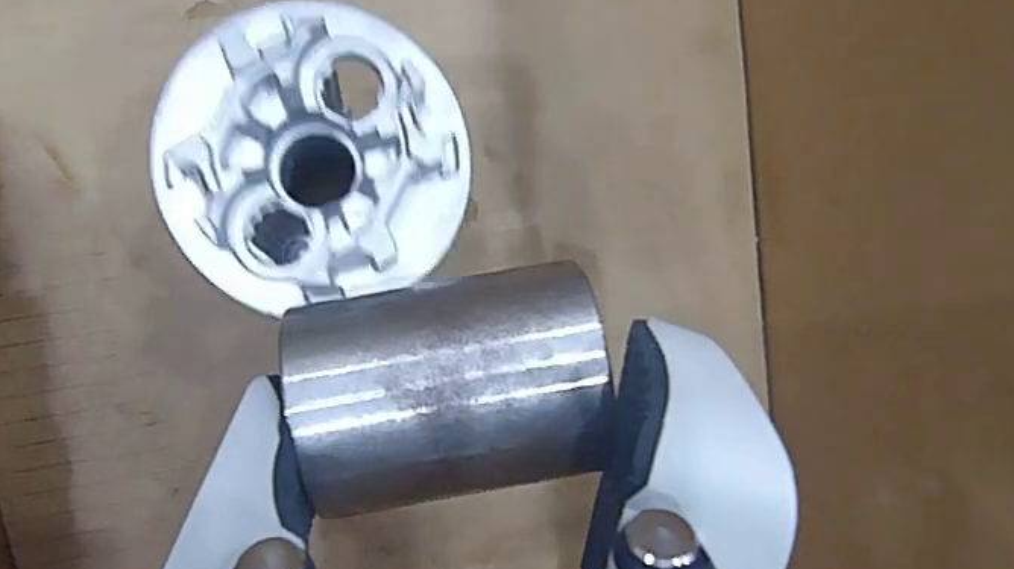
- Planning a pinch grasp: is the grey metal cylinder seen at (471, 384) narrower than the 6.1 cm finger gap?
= yes
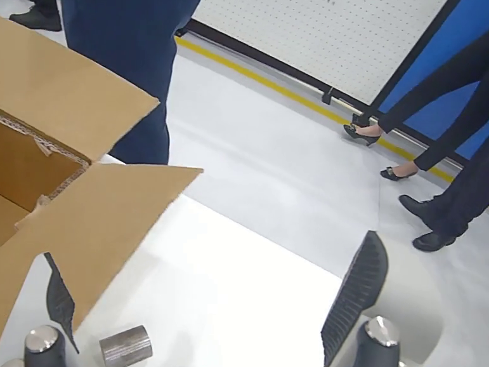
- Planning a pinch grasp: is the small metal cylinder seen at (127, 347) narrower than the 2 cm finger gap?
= no
